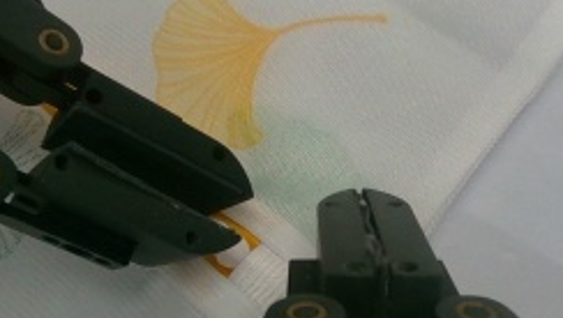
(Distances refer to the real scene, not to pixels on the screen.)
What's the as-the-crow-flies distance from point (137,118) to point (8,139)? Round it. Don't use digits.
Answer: seven centimetres
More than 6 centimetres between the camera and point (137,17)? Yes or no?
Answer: yes
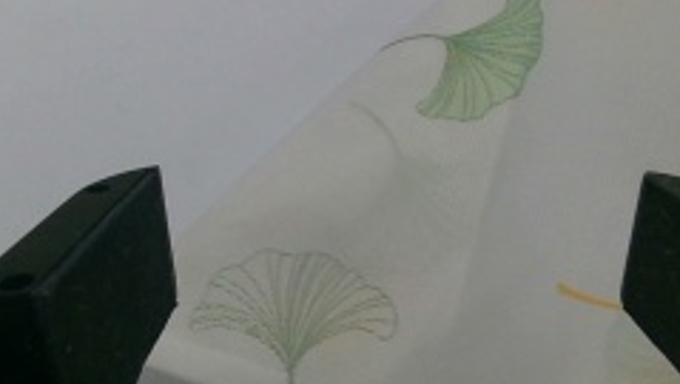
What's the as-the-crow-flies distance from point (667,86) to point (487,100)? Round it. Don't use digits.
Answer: seven centimetres
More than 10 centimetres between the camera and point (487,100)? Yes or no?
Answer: yes
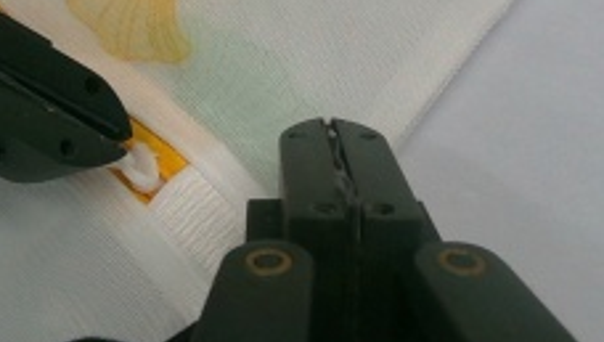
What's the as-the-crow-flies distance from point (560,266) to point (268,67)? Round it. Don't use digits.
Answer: seven centimetres
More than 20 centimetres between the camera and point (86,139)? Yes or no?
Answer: no
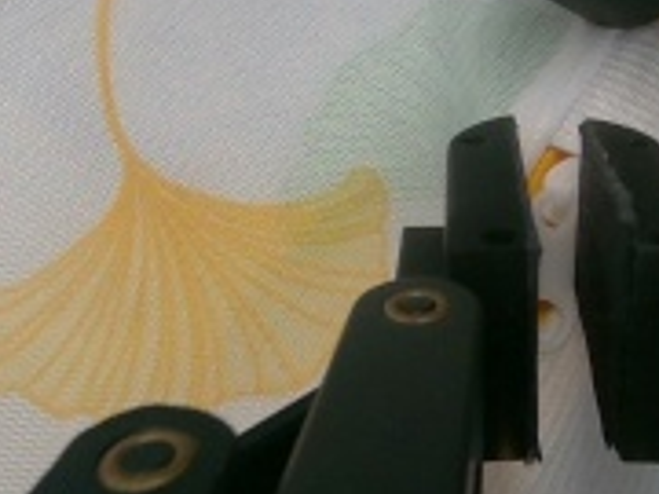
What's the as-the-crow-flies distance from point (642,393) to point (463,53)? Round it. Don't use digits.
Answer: seven centimetres
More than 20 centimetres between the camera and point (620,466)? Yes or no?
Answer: no
